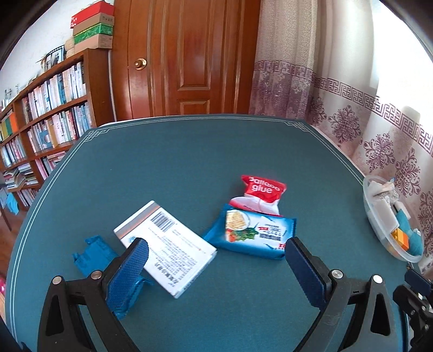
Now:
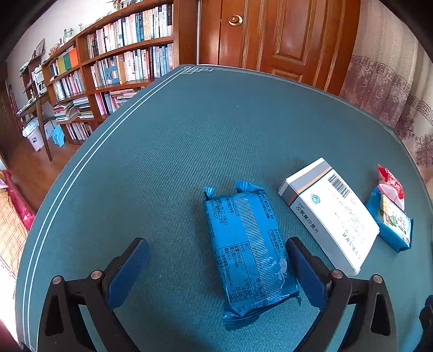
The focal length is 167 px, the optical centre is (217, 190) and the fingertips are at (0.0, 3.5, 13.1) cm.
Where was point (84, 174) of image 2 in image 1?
[27, 242]
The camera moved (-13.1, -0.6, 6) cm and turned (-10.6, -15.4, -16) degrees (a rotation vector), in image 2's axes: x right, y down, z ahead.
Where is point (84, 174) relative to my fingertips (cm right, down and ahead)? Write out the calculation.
Same point in image 1: (27, 242)
Lens distortion: too large to triangulate
Estimated depth ≈ 15.0 cm
Right of the camera ≈ -15.8 cm
Down from the camera ≈ -1.9 cm
Offset = (right, down, depth) - fingertips = (-15.8, -1.9, 15.0) - (0.0, 3.5, 13.1) = (-15.8, -5.4, 1.9) cm
Would the fingertips close on that exact spot? no
